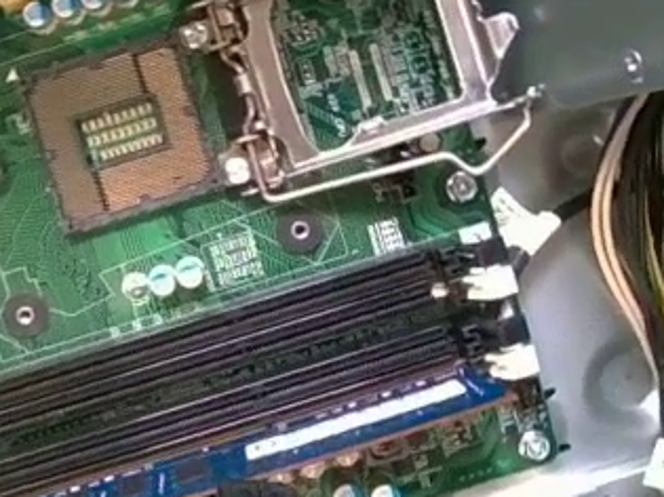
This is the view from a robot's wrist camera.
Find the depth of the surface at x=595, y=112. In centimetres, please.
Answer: About 23.9 cm
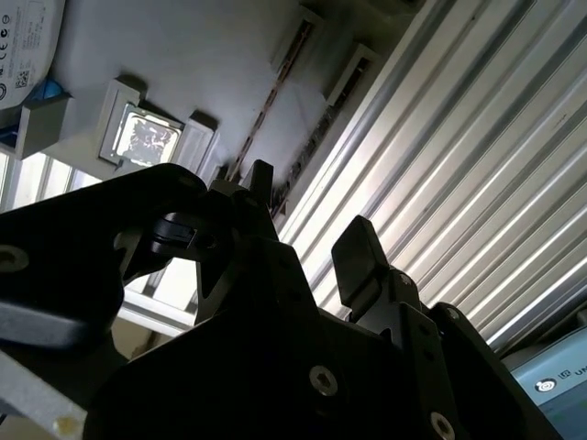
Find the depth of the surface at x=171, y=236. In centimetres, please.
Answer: About 10.6 cm
